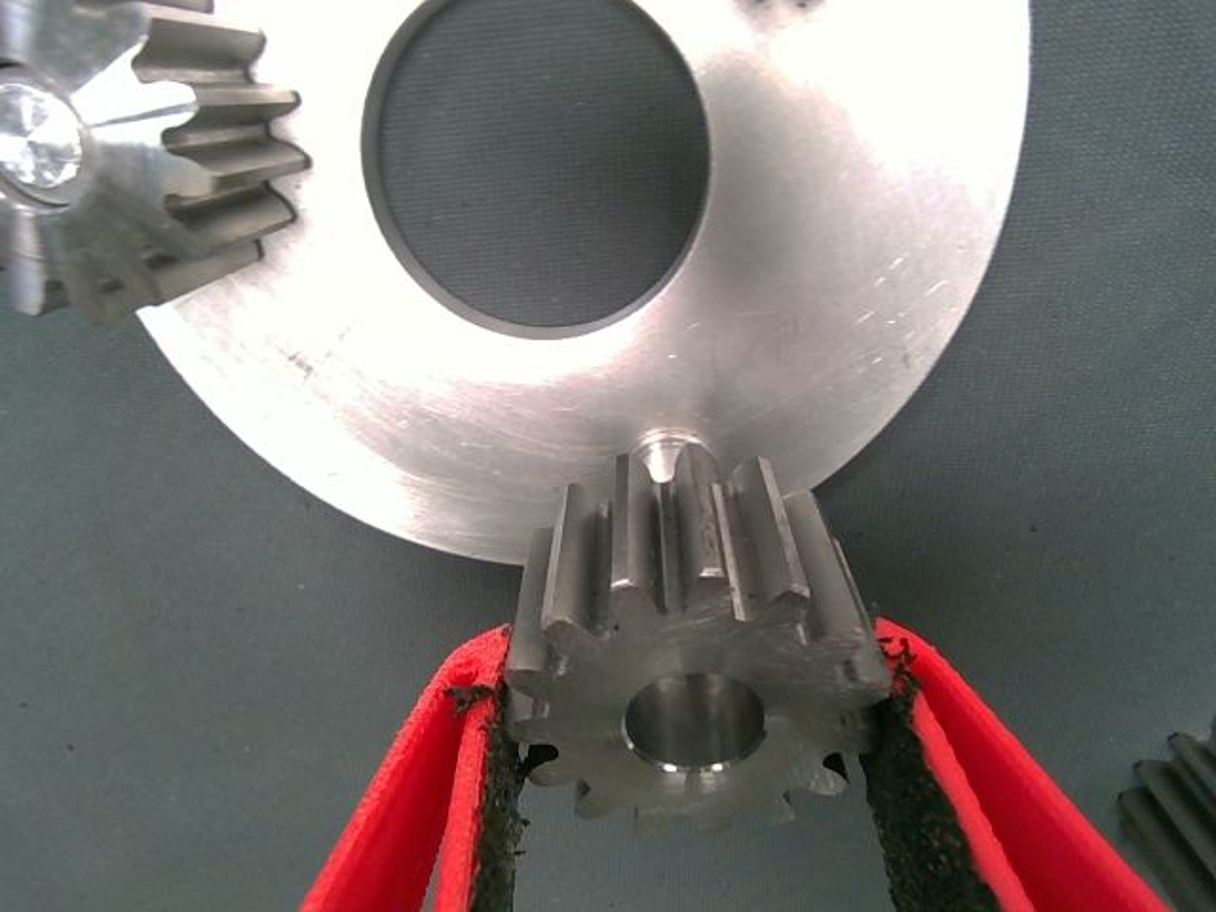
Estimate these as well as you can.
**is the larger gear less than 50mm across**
yep

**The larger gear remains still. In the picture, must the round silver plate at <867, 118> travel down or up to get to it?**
down

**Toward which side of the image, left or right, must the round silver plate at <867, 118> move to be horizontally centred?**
left

